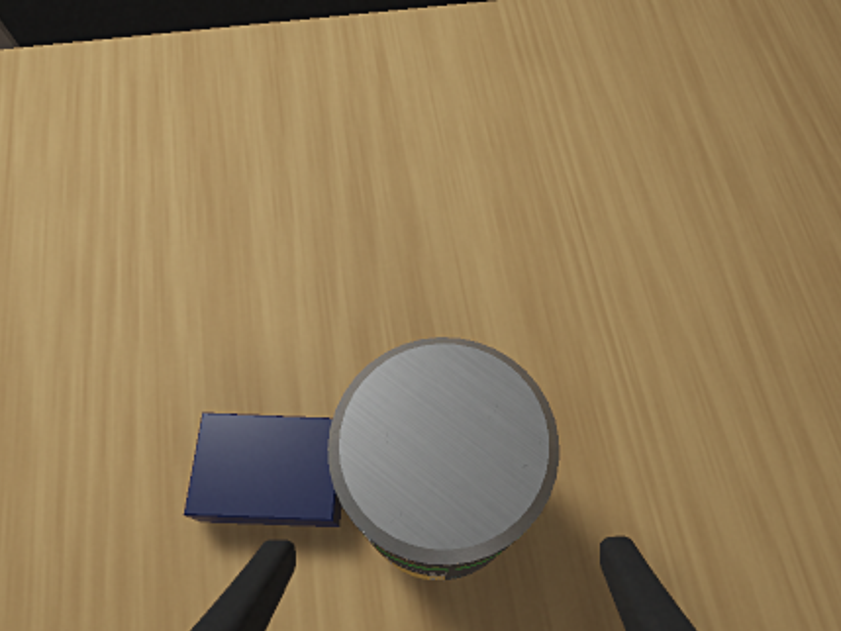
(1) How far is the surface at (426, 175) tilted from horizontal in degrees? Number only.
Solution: 0
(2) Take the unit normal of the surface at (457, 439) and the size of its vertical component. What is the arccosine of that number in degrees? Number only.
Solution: 0
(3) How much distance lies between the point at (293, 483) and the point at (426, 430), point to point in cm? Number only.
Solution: 10.4
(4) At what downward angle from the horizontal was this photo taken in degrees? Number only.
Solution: 65
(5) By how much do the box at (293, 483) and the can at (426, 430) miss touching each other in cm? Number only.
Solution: 0.8
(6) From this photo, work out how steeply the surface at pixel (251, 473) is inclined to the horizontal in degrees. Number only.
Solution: 0
